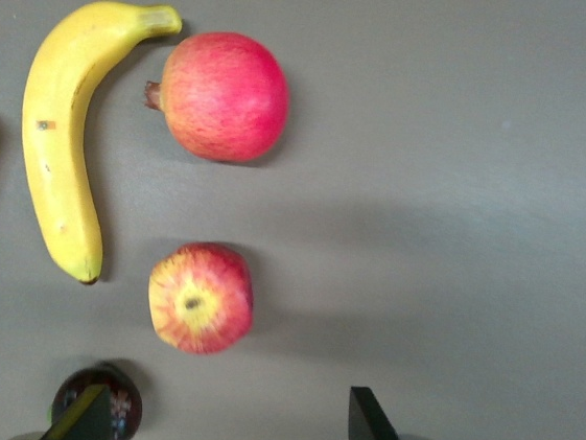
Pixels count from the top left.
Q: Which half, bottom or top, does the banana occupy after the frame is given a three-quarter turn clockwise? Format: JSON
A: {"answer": "bottom"}
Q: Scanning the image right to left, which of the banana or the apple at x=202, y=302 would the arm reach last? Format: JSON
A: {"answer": "the banana"}
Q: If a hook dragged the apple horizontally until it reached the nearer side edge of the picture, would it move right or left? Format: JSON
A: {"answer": "left"}
